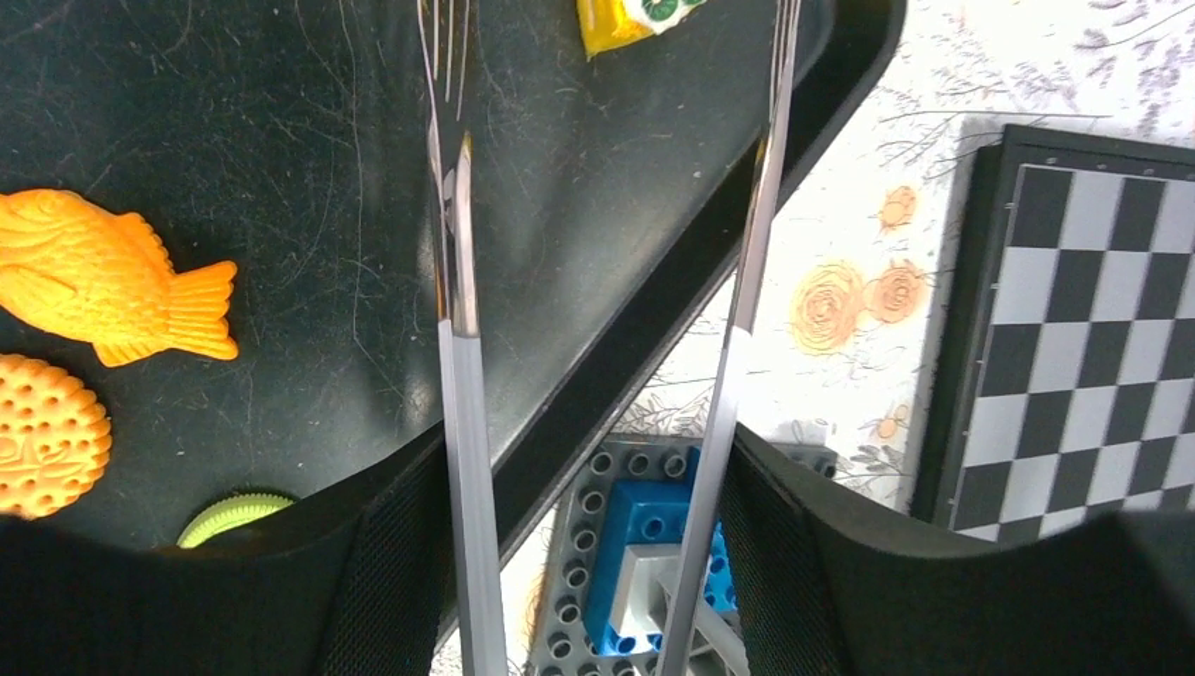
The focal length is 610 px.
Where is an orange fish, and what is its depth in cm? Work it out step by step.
Location: (93, 288)
Edges: (85, 342), (145, 222)
Span in pixels = sqrt((145 - 85)^2 + (342 - 222)^2) = 134 px
Real span: about 3.5 cm
Distance from the camera = focal length * real span / span in pixels = 610 * 3.5 / 134 = 15.9 cm
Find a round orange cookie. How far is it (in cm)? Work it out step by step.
Location: (55, 428)
Edges: (55, 368), (55, 510)
Span in pixels = 510 - 368 = 142 px
Real span: about 4.1 cm
Distance from the camera = focal length * real span / span in pixels = 610 * 4.1 / 142 = 17.6 cm
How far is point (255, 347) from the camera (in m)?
0.187
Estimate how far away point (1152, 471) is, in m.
0.355
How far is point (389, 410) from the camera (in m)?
0.206
